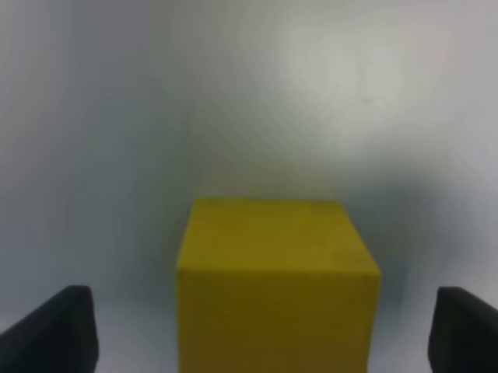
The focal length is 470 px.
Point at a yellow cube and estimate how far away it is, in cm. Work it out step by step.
Pixel: (276, 284)
Endpoints: (177, 285), (379, 285)
Apparent size = 379 - 177 = 202 px
Actual size ≈ 4.1 cm
Distance = focal length * actual size / apparent size = 470 * 4.1 / 202 = 9.5 cm
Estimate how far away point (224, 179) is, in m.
0.125
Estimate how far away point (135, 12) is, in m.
0.108
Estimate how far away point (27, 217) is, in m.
0.127
